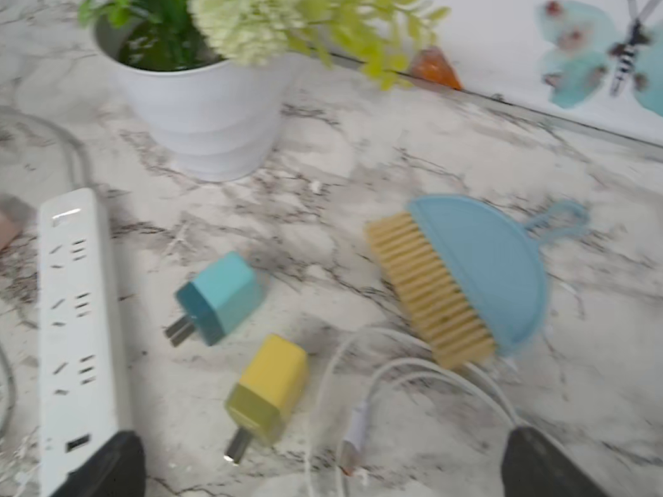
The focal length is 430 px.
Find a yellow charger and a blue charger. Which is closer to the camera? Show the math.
Yellow charger: pixel (272, 390), depth ≈ 22.1 cm
Blue charger: pixel (221, 297), depth ≈ 25.3 cm
Comparison: 22.1 < 25.3
Closer: yellow charger
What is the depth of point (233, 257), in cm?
26.6
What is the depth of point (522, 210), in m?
0.33
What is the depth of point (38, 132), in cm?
39.8
